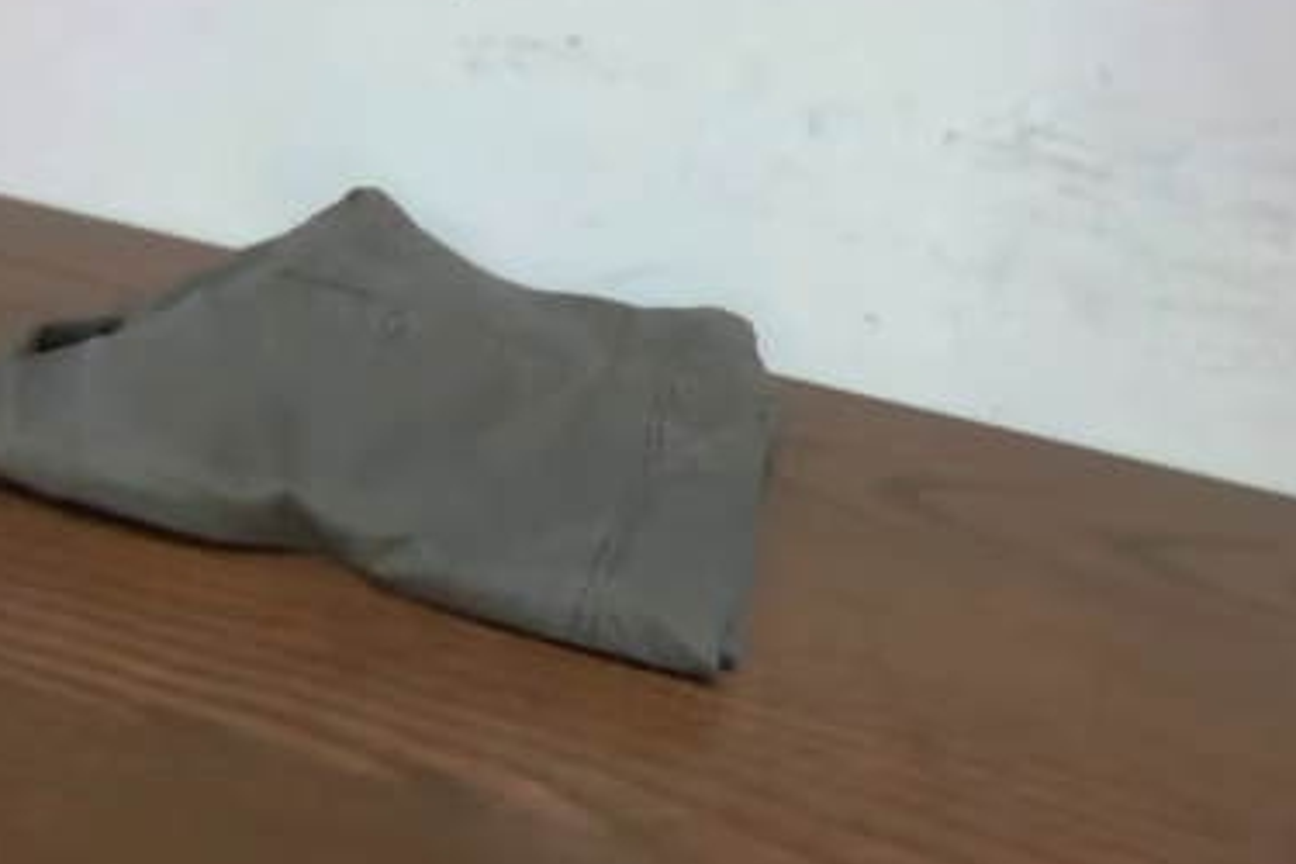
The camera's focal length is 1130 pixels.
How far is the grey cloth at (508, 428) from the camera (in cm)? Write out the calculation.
Actual size ≈ 24.5 cm
Endpoints: (117, 317), (759, 499)
Size in the image = sqrt((759 - 117)^2 + (499 - 317)^2) = 667 px
Distance = focal length * actual size / size in the image = 1130 * 24.5 / 667 = 41.5 cm
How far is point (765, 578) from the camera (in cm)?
44.4
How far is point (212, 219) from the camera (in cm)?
59.6
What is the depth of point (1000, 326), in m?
0.580
